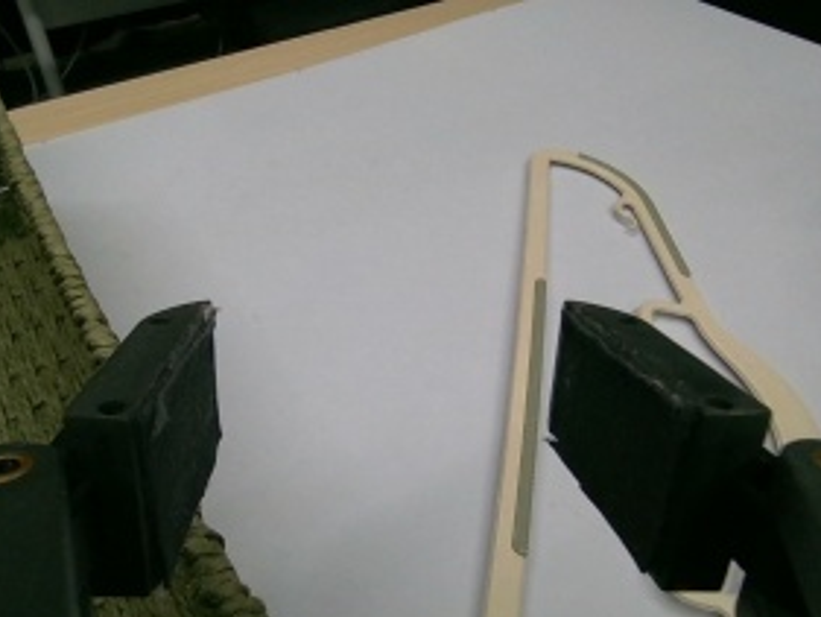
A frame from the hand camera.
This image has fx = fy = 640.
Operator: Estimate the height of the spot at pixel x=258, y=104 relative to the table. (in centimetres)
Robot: Approx. 0.0 centimeters
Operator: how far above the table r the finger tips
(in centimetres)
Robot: Approx. 13.9 centimeters
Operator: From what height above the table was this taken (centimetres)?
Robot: Approx. 22.3 centimeters
